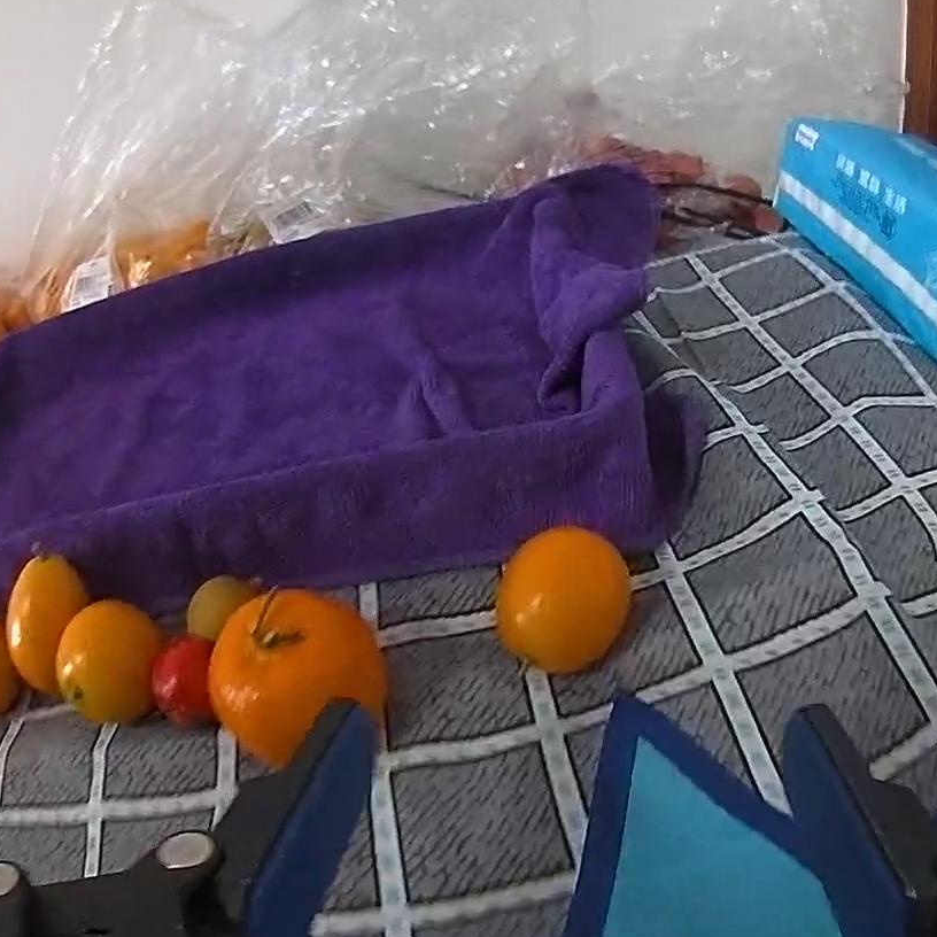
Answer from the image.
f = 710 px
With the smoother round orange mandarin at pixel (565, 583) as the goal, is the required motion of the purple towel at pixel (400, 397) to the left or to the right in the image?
Right.
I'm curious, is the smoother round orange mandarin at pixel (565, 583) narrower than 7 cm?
Yes.
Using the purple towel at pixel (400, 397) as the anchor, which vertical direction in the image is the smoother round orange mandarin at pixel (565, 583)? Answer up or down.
Down.
